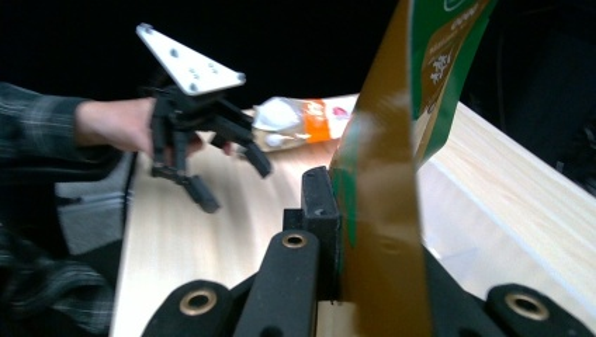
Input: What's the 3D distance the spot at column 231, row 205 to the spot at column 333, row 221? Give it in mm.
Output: 335 mm
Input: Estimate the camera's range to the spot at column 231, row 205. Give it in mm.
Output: 397 mm
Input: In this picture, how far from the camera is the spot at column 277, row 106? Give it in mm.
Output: 517 mm
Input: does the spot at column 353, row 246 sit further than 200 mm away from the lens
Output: nope
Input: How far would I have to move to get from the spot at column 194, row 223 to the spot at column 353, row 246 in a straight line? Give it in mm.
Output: 336 mm
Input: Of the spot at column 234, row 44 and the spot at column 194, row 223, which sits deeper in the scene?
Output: the spot at column 234, row 44
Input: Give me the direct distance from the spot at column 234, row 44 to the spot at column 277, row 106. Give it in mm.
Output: 303 mm
